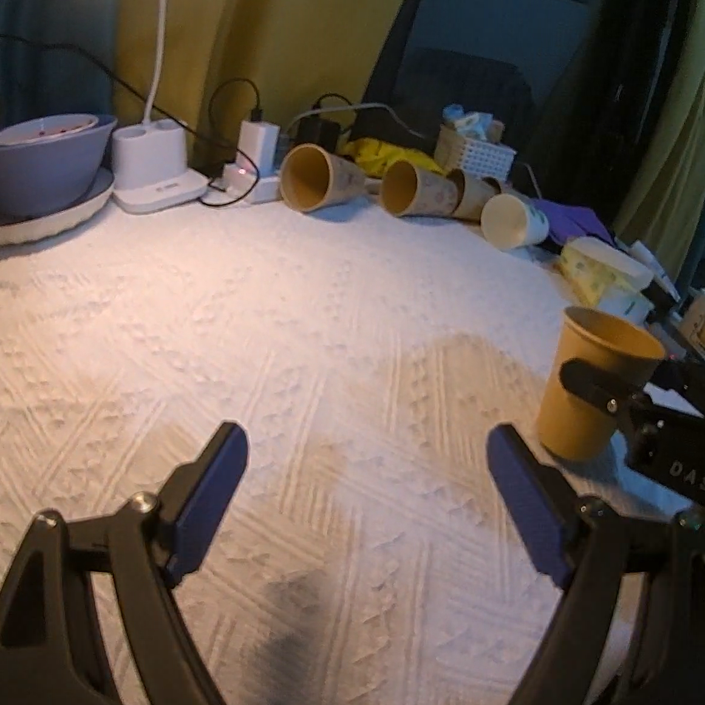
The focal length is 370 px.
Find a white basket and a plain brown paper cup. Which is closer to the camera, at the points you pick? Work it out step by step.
White basket: pixel (480, 158), depth: about 48.6 cm
Plain brown paper cup: pixel (409, 188), depth: about 43.6 cm
Depths: 43.6 < 48.6
Answer: plain brown paper cup
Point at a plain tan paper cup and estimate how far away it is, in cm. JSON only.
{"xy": [314, 177], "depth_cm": 38.8}
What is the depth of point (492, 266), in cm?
40.0
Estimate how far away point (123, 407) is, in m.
0.153
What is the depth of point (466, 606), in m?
0.124
